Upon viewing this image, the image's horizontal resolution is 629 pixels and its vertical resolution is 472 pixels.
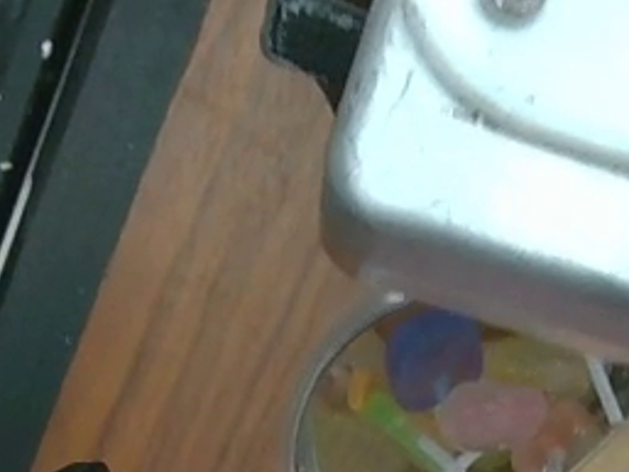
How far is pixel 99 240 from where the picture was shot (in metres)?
0.298

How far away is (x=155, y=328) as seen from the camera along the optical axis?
0.923 ft

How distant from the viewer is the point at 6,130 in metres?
0.276

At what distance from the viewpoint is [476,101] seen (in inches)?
3.15

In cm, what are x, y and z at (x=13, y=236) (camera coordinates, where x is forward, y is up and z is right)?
(30.0, -0.1, -9.0)

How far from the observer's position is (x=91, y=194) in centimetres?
29.6

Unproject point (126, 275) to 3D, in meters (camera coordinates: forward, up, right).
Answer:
(0.280, -0.012, -0.053)

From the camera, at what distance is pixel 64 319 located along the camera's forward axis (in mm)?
304

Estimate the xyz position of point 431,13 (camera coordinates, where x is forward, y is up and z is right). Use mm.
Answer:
(80, 18, 10)

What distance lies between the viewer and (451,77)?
8.0 cm

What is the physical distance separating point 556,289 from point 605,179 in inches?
0.42

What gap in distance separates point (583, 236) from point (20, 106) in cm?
22.2

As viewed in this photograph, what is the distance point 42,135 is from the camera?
0.288m

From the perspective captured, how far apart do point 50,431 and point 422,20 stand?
242 mm

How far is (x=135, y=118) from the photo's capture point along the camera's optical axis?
0.952ft
